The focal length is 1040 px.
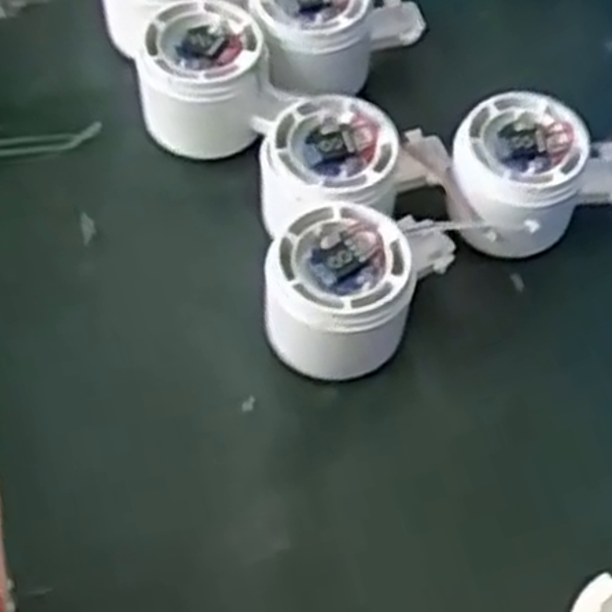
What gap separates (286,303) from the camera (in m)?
0.41

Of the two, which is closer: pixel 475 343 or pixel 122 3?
pixel 475 343

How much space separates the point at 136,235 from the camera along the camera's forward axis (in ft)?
1.60

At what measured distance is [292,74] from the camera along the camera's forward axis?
1.625ft

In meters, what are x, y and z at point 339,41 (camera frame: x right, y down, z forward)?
(0.016, -0.121, 0.483)

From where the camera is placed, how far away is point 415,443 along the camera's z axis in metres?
0.43

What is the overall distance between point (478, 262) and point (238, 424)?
0.13 m

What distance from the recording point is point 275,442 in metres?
0.42

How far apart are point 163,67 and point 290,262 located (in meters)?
0.11

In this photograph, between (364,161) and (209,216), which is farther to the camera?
(209,216)

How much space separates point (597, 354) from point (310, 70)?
0.613ft

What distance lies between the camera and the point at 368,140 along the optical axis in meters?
0.45

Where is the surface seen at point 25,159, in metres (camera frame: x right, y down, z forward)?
(-0.130, -0.068, 0.499)

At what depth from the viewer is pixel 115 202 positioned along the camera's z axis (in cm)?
49.8

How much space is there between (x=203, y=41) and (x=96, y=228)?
97 millimetres

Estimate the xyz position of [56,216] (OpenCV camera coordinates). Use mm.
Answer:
(-112, -40, 483)

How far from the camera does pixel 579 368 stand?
449mm

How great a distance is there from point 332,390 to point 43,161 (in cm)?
18.1

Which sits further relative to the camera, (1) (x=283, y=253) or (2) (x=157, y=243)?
(2) (x=157, y=243)

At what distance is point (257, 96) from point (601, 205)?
0.536 ft

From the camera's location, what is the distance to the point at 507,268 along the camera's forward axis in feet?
1.54
